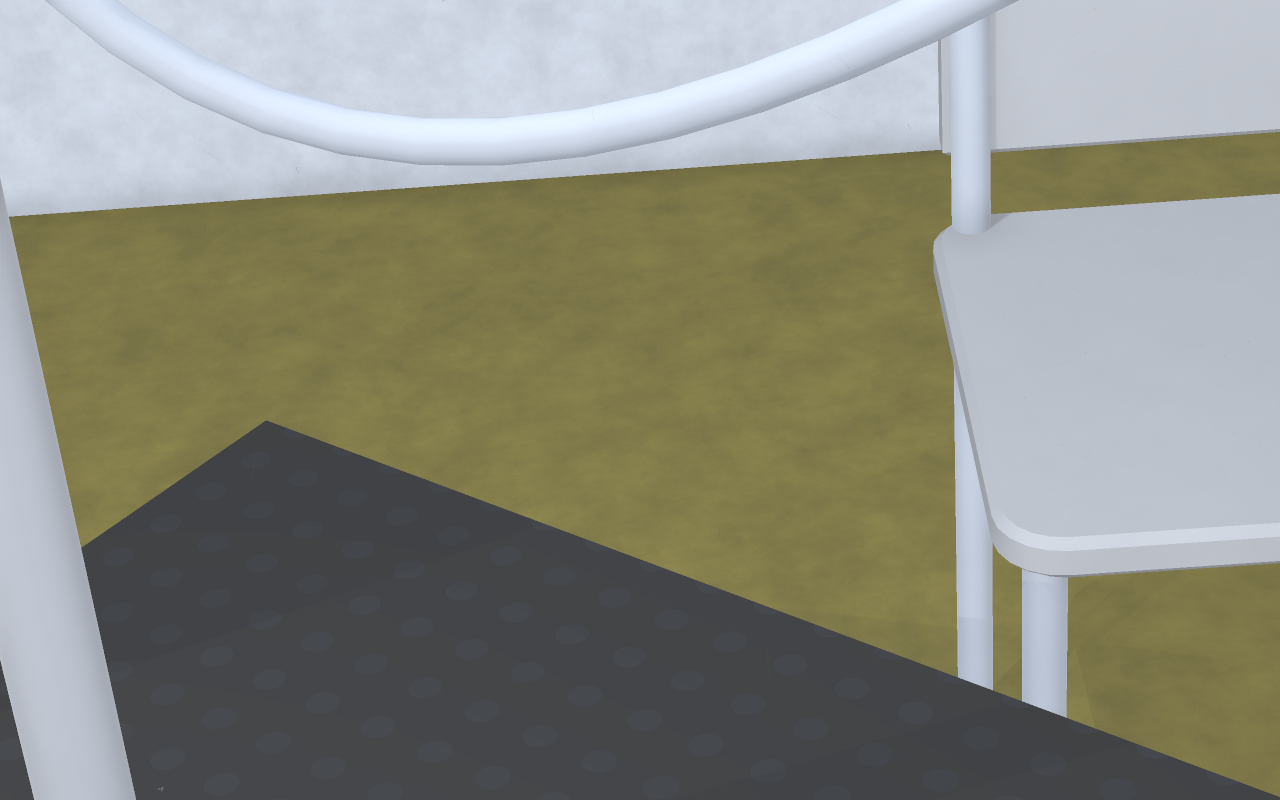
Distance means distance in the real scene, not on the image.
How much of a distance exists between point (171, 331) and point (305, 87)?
1.114 feet

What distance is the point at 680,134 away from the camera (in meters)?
0.59

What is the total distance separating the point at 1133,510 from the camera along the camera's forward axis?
1.69 metres

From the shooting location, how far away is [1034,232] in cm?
199.1

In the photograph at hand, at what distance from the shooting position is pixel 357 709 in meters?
0.93

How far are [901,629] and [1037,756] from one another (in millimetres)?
1483

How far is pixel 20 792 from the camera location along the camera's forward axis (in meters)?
0.91

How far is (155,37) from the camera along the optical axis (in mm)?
633

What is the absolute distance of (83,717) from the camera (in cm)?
75.7

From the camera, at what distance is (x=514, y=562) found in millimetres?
998

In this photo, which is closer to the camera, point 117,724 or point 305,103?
point 305,103

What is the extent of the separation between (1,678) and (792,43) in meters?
2.16

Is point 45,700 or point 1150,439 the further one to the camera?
point 1150,439

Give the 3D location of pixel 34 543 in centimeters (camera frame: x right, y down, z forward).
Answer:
(-15.8, 3.7, 72.4)

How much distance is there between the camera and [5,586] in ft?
2.40

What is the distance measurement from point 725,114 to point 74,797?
305 millimetres

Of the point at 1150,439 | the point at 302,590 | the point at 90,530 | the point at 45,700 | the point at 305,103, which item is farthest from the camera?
the point at 90,530

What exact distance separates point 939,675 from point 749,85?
0.39 metres

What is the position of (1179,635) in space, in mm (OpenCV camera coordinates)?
(452, 197, 2330)

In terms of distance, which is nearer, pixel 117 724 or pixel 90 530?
pixel 117 724

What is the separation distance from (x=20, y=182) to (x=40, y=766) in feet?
7.95

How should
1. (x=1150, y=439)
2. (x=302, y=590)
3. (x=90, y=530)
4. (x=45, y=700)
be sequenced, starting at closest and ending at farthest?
(x=45, y=700) < (x=302, y=590) < (x=1150, y=439) < (x=90, y=530)

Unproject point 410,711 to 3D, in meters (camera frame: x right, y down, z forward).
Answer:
(-0.077, 0.104, 0.930)
